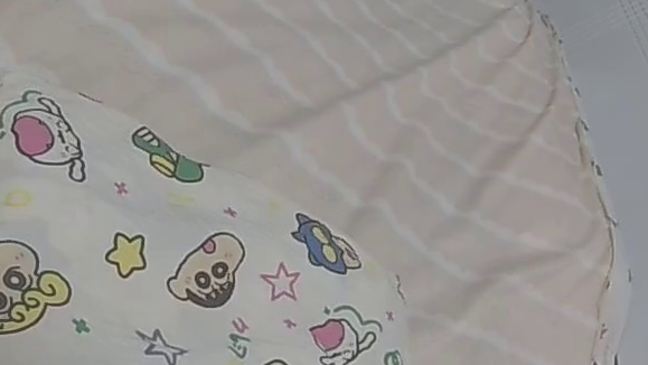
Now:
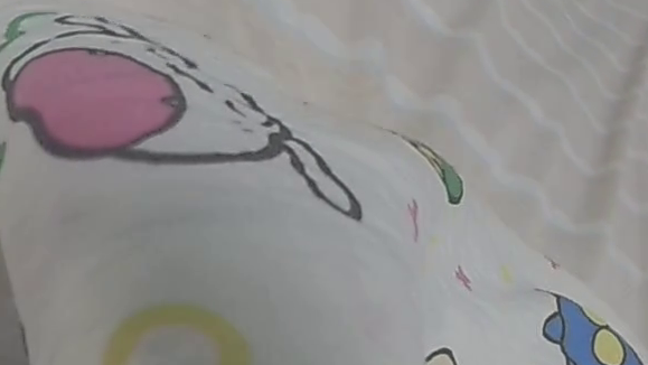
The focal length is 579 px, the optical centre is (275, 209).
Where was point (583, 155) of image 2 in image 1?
[300, 89]
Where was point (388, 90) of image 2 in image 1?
out of view
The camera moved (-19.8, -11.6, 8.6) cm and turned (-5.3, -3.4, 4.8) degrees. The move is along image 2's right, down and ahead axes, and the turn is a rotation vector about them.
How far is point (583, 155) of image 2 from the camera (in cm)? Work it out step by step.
In image 1: (300, 89)
Lens distortion: too large to triangulate
Depth by eye ~ 41.8 cm
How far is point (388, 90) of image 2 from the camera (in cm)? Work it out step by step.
In image 1: out of view, so can't triangulate
Depth by eye ~ 25.9 cm
